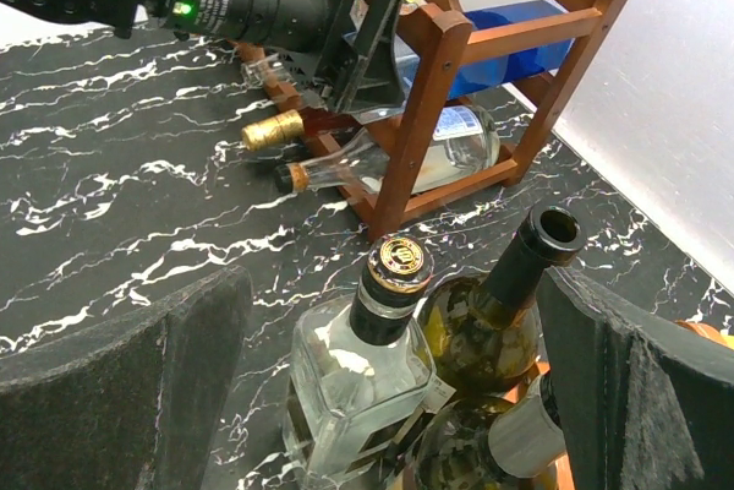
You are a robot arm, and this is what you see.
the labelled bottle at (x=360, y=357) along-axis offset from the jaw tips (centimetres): 3.1
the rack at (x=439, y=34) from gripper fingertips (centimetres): 26.6
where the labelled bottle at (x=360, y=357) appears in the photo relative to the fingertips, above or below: below
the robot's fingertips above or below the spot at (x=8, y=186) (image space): below
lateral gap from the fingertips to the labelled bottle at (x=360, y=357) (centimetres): left 2.3
